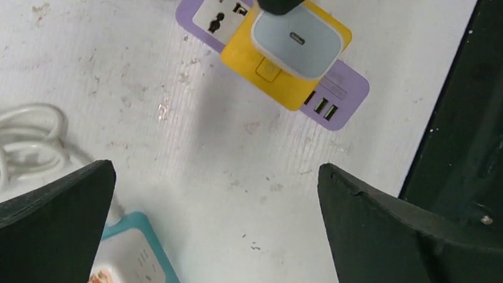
Q: Suppose the wrist-camera picture is spun 180 degrees. Of the purple power strip at pixel (342,89) or the blue power strip at pixel (135,221), which ends up closer to the image's bottom?
A: the purple power strip
Q: If you rotated this photo by 180 degrees, would the purple power strip at pixel (342,89) be the higher of the two, compared with the blue power strip at pixel (135,221)?
A: no
Q: Does the right side of the frame lie nearer to the blue power strip at pixel (135,221) than the left side does?
A: no
Q: Swiping the purple power strip at pixel (342,89) toward the gripper: right or left, from the camera's view?
A: left
